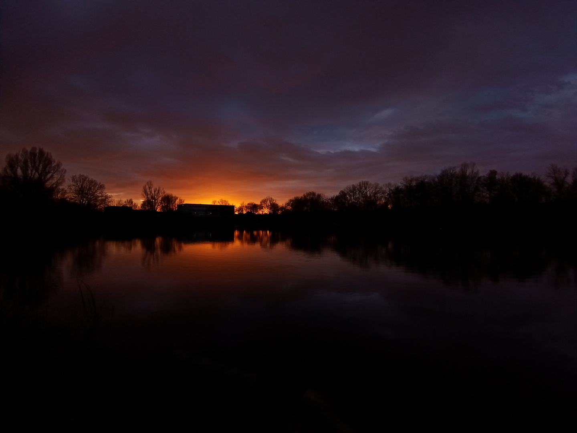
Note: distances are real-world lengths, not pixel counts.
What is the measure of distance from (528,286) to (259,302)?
12632mm

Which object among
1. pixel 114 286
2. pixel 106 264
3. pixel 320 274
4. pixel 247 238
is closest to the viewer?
pixel 114 286

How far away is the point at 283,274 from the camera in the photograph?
17203mm

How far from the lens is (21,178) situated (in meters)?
47.2

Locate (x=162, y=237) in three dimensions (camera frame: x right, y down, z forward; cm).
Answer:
(-1917, 326, 4772)

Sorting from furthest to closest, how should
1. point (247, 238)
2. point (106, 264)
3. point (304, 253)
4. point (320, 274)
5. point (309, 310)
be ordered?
1. point (247, 238)
2. point (304, 253)
3. point (106, 264)
4. point (320, 274)
5. point (309, 310)

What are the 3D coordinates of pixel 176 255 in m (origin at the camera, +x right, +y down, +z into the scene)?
(-9.26, 3.18, 25.83)

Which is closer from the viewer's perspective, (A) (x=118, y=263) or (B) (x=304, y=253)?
(A) (x=118, y=263)

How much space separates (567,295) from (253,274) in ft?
46.4

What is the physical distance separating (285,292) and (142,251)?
67.6 ft

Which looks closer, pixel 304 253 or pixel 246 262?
pixel 246 262

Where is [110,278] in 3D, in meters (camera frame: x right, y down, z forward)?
(-9.00, 3.15, 15.85)

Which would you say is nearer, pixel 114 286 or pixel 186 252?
pixel 114 286

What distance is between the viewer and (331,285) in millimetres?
14570

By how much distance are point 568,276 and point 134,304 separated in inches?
836

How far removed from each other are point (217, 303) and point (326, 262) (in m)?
11.2

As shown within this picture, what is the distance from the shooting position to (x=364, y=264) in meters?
20.9

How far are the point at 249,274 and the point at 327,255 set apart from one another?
10007 millimetres

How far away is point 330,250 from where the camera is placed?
2964 cm

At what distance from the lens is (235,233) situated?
210ft

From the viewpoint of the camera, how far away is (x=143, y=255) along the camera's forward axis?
2527 cm

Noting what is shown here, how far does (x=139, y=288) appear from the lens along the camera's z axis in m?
13.9

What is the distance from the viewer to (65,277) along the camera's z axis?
15727 mm
